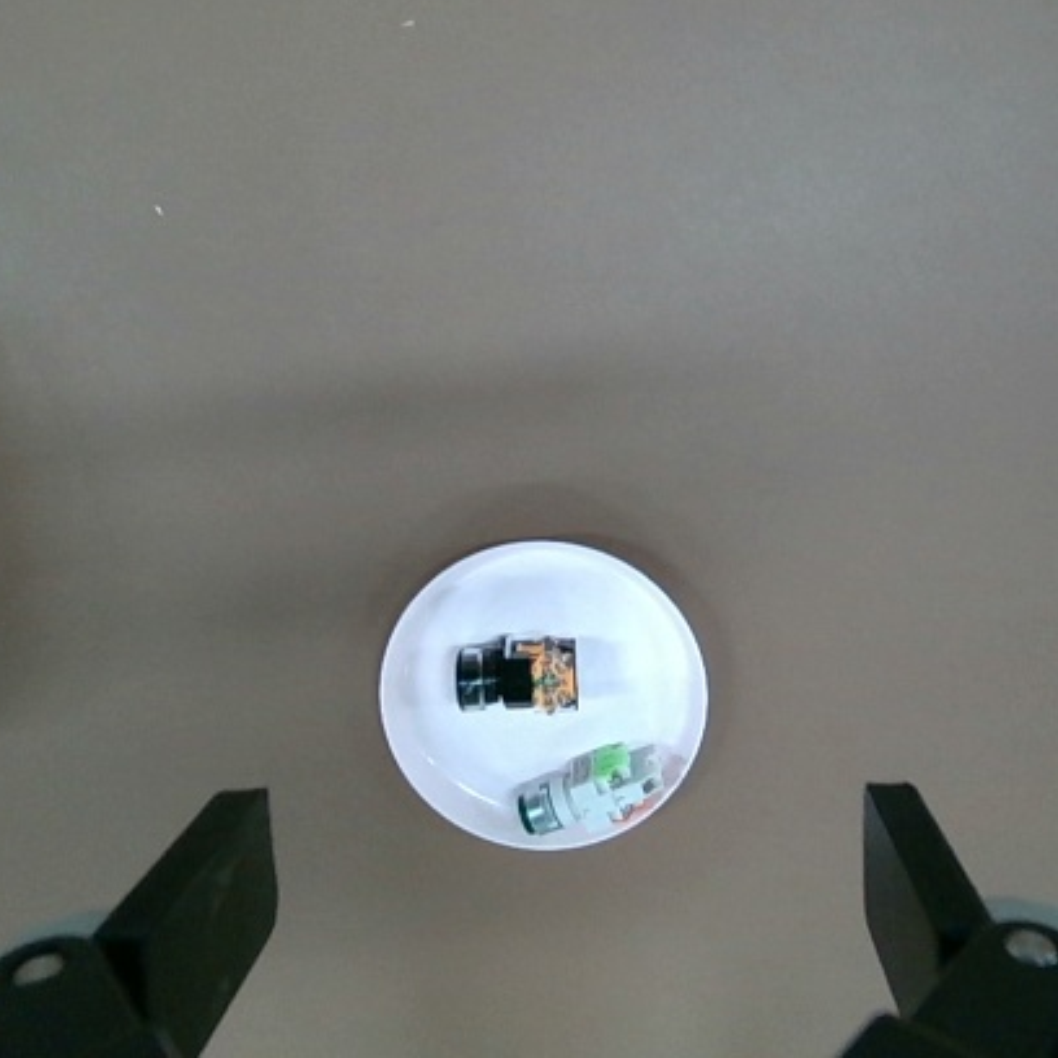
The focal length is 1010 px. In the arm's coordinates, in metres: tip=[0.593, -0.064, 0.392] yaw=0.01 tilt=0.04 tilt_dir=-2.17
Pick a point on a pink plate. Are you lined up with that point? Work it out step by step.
Pink plate: pixel (486, 761)
Spot straight below the gripper: (623, 440)
Gap right in the picture ≈ -0.082 m
Gap up in the picture ≈ -0.188 m
Picture right, in the arm's axes = (cos(yaw), sin(yaw)) = (cos(0.01), sin(0.01)) = (1.000, 0.010)
Picture up, in the arm's axes = (-sin(yaw), cos(yaw)) = (-0.010, 1.000)
Move = gap right * picture right + gap up * picture up = -0.082 * (1.000, 0.010) + (-0.188) * (-0.010, 1.000) = (-0.080, -0.189) m
New position = tip + move = (0.593, -0.064) + (-0.080, -0.189) = (0.513, -0.253) m
Distance to move = sqrt((-0.080)^2 + (-0.189)^2) = 0.205 m
Lined up (within 0.02 m)? 0.205 >= 0.02, so no
